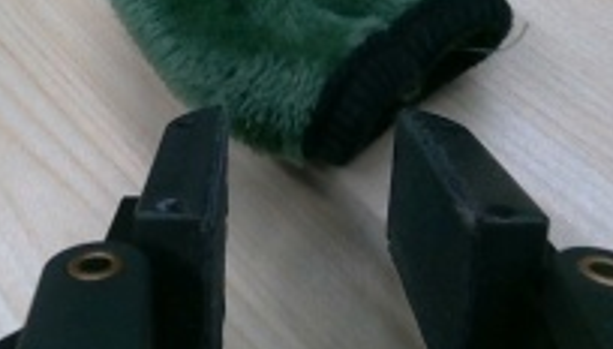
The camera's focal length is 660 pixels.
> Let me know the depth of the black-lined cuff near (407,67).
~99 millimetres.
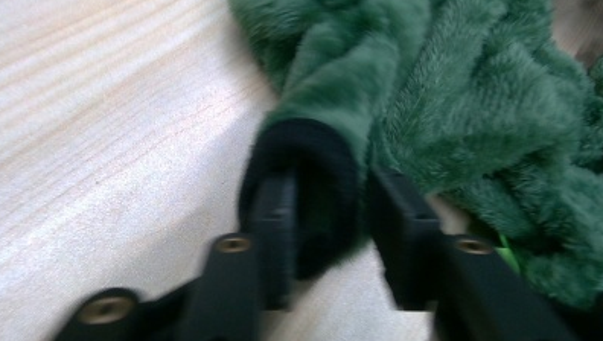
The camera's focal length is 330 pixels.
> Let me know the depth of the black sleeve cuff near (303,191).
~90 millimetres.
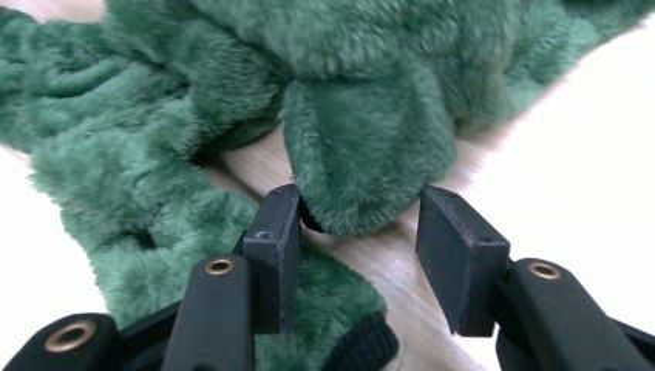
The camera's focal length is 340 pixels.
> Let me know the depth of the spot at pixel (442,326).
~102 millimetres.
